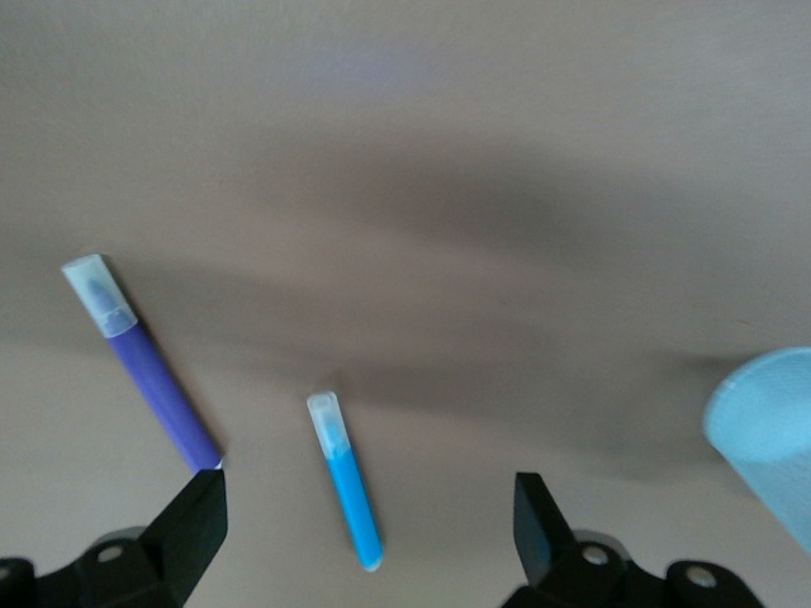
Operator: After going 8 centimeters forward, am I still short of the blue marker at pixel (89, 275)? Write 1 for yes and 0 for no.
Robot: 0
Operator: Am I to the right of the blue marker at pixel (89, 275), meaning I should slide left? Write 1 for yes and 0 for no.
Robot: 1
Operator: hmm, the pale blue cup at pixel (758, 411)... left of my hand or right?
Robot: Right.
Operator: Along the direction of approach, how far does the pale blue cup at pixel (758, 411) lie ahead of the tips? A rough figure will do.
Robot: Roughly 11 centimeters.
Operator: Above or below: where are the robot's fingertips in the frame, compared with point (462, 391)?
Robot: Below.
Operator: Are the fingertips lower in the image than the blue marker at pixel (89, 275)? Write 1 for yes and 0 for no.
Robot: 1.
